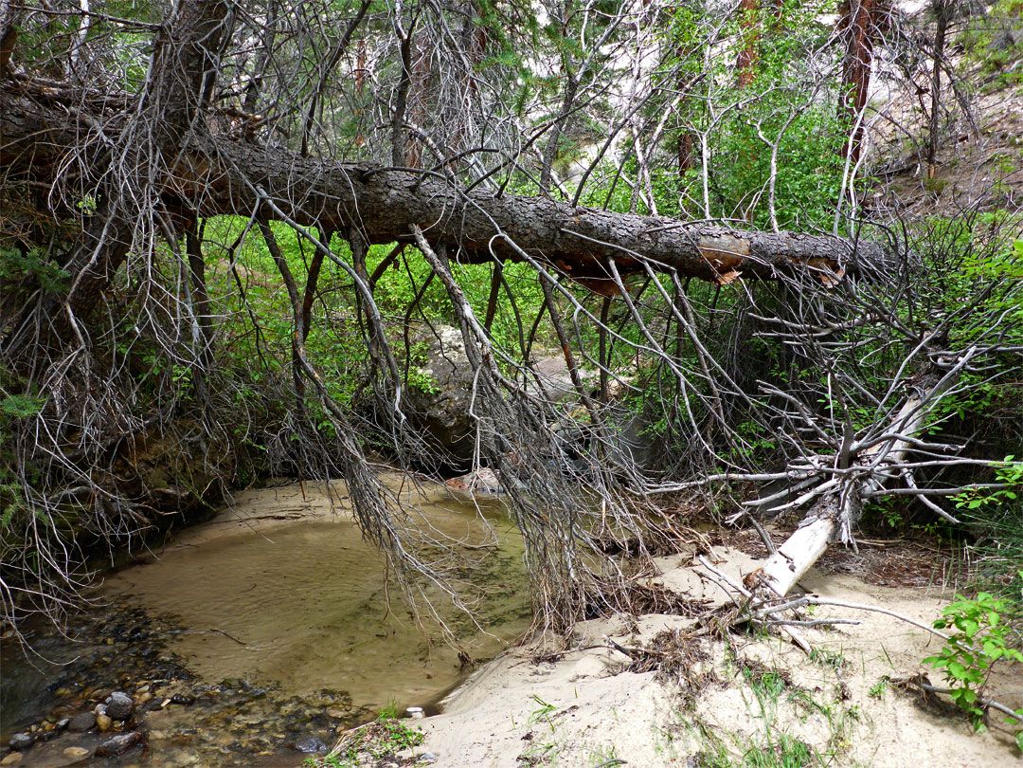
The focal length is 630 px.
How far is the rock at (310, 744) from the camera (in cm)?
352.3
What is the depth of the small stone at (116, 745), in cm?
346.1
